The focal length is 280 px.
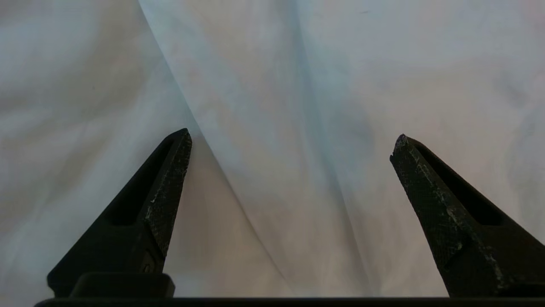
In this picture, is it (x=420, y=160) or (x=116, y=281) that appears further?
(x=420, y=160)

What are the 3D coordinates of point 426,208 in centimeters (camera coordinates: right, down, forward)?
(5.5, 1.9, 9.8)

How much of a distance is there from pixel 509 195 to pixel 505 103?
2.65 inches

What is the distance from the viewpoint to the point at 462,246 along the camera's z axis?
77mm

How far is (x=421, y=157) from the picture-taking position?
4.25 inches

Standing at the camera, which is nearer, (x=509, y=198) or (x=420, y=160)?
(x=420, y=160)

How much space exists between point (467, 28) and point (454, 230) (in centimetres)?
15.1

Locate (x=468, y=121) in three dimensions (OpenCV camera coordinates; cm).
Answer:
(12.7, -2.2, 17.7)

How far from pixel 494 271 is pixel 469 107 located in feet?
0.48

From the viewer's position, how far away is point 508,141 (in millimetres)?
194

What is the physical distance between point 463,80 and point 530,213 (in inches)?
4.69

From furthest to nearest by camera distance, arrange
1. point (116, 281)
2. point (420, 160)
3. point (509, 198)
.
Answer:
point (509, 198), point (420, 160), point (116, 281)

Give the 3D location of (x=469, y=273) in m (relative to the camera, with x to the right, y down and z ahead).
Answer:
(0.053, 0.032, 0.073)

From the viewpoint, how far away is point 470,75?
175 millimetres

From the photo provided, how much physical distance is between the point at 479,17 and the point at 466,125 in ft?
0.23

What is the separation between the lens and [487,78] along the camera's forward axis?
18.1 cm

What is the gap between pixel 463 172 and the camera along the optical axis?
0.18 m

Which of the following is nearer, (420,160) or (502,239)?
(502,239)

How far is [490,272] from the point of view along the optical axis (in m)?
0.07

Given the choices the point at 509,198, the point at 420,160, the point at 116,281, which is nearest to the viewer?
the point at 116,281

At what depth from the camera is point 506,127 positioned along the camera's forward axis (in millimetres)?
191

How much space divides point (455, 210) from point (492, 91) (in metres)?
0.15

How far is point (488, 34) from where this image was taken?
0.582 feet
